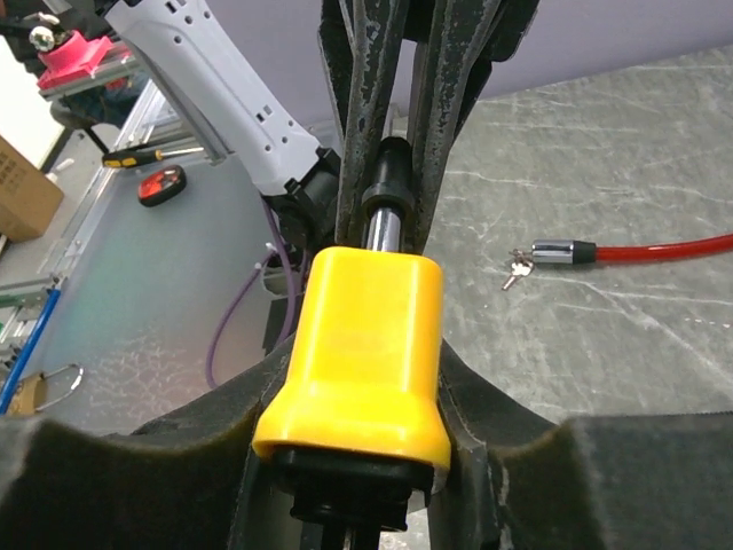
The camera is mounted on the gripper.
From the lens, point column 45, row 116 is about 3016 millimeters away.
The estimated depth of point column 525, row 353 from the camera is 460 millimeters.
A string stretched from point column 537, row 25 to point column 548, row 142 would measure 161 millimeters.
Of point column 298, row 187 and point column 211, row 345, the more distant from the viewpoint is point column 211, row 345.
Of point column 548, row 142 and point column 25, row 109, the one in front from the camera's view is point column 548, row 142.
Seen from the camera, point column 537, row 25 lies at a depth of 637 millimeters.
